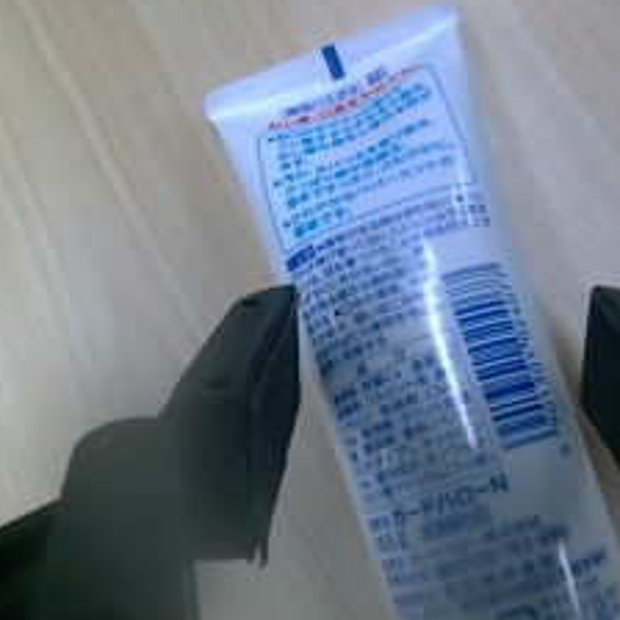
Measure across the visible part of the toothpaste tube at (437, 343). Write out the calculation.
Actual size ≈ 4.2 cm
Edge pixels: (318, 380), (538, 312)
Size in pixels = √((538 - 318)² + (380 - 312)²) = 230 px
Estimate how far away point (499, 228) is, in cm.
11.4
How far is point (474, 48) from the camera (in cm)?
14.1
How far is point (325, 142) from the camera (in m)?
0.131
